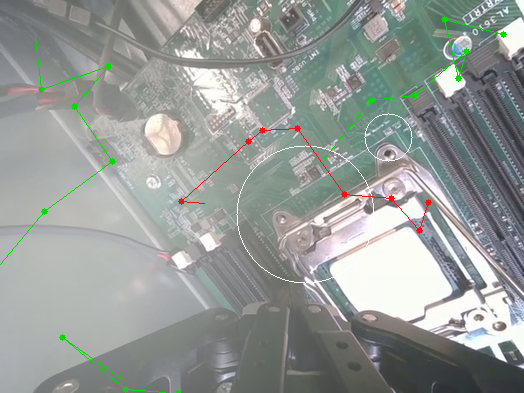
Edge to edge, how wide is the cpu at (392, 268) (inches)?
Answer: ~1.7in.
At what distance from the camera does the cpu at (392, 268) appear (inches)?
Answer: ~5.7in.
